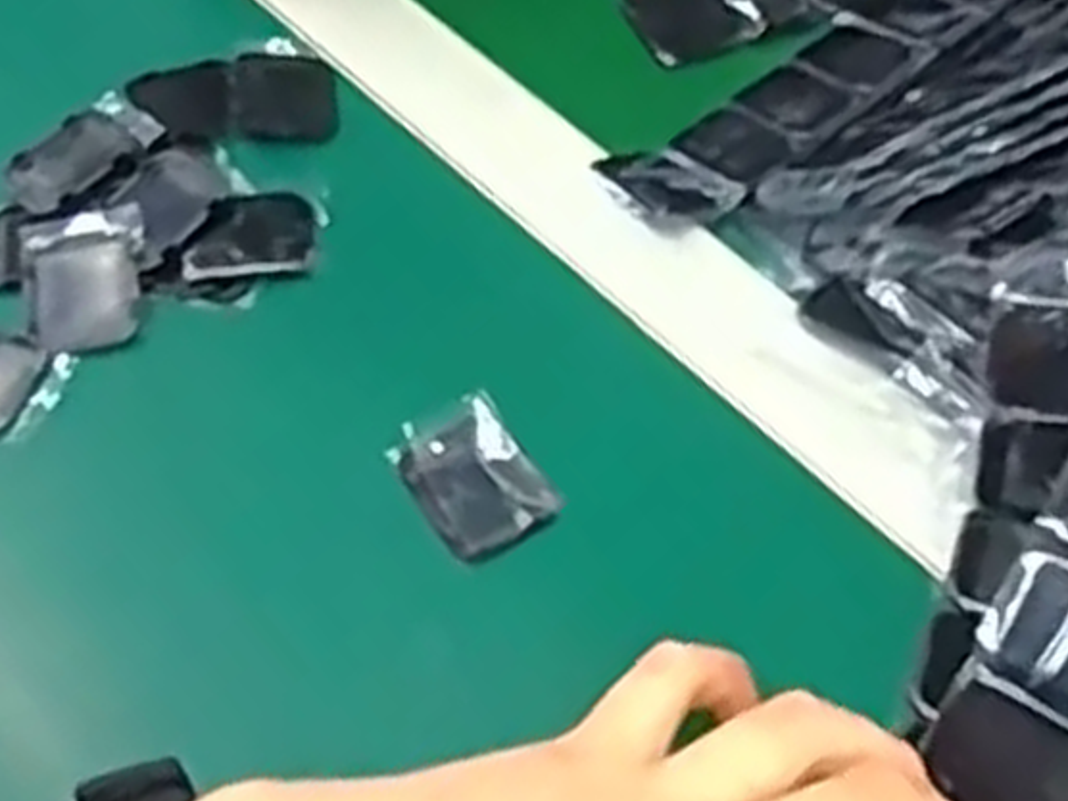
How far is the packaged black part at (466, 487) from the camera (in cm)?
42.0
